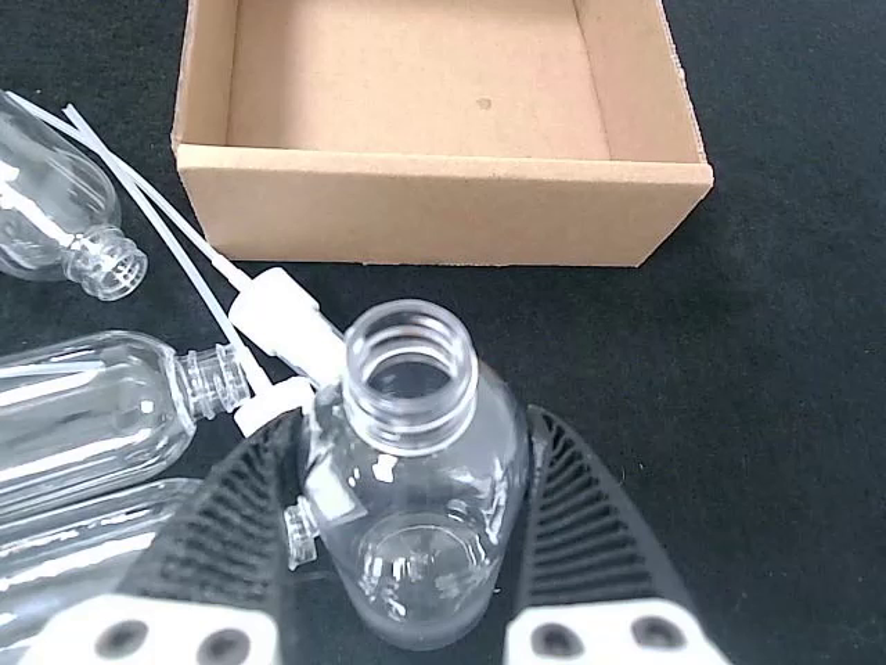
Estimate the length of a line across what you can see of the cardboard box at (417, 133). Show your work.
Real size ≈ 14.9 cm
Edges: (172, 133), (699, 133)
Size in the image = 699 - 172 = 527 px
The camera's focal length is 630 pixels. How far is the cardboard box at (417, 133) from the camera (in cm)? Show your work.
Depth = focal length × real size / size in the image = 630 × 14.9 / 527 = 17.8 cm
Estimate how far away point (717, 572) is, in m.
0.19
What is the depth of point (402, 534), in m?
0.11
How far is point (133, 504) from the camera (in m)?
0.16
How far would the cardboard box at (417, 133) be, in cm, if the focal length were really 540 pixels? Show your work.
Depth = focal length × real size / size in the image = 540 × 14.9 / 527 = 15.3 cm
